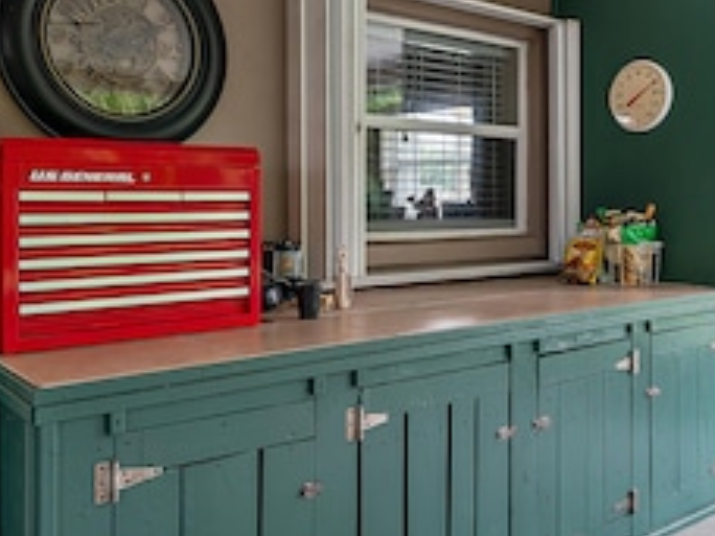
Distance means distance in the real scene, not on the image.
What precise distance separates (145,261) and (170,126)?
0.65m

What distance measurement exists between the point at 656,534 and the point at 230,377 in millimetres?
2062

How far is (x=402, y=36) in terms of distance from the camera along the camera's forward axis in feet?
11.1

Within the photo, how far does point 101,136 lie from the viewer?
2.61m

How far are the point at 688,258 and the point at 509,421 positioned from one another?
1.46 metres

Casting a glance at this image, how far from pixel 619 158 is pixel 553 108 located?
0.43m

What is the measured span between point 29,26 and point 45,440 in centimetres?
131

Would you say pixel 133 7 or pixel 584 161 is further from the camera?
pixel 584 161

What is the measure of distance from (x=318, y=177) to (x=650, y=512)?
6.19 feet

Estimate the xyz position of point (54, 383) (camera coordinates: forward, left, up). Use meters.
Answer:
(1.80, 0.63, -0.23)

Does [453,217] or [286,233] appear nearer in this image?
[286,233]

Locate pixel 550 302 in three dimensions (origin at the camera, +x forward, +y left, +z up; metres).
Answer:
(3.00, -0.78, -0.12)

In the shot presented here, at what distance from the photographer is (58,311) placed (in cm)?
217

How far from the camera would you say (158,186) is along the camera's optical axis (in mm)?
2275

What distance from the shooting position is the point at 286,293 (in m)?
2.82

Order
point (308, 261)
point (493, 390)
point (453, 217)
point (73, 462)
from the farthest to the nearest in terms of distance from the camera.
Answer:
point (453, 217) → point (308, 261) → point (493, 390) → point (73, 462)

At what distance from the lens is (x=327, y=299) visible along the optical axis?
115 inches

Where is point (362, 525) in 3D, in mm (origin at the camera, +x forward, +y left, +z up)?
(2336, -36, -711)

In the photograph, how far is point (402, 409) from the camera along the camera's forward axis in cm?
238

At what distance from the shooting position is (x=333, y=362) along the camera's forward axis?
220 centimetres

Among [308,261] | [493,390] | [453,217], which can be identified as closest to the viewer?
[493,390]

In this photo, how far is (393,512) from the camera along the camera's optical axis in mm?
2398
